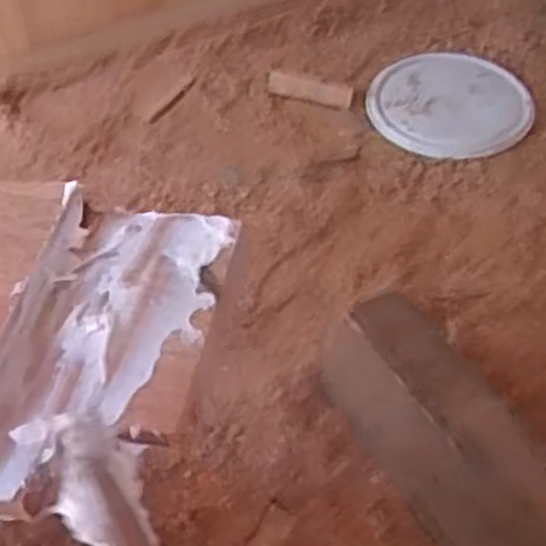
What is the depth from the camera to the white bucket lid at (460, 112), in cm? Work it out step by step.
Edge pixels: (365, 108), (535, 108)
True size across the view ≈ 18.8 cm
Size in the image = 535 - 365 = 170 px
Focal length ≈ 850 px
Distance = focal length * true size / size in the image = 850 * 18.8 / 170 = 94.0 cm
